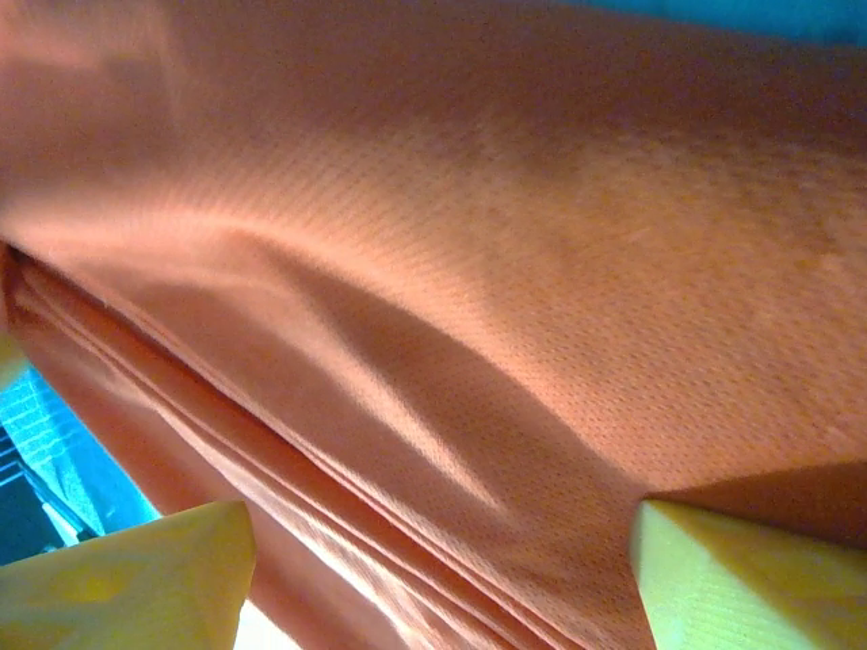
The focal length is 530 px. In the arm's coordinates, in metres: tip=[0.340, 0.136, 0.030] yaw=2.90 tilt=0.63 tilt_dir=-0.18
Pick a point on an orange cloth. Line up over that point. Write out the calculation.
Orange cloth: pixel (438, 280)
Spot straight below the gripper: (490, 475)
Gap right in the image ≈ -0.011 m
Gap up in the image ≈ 0.039 m
Image right, in the arm's axes = (cos(yaw), sin(yaw)) = (cos(2.90), sin(2.90)) = (-0.971, 0.239)
Image up, in the arm's axes = (-sin(yaw), cos(yaw)) = (-0.239, -0.971)
Move = gap right * image right + gap up * image up = -0.011 * (-0.971, 0.239) + 0.039 * (-0.239, -0.971) = (0.001, -0.040) m
Goal = tip + move = (0.340, 0.136) + (0.001, -0.040) = (0.341, 0.096) m
Length of the move = sqrt(0.001^2 + (-0.040)^2) = 0.040 m
Already lined up (within 0.02 m)? 0.040 >= 0.02, so no
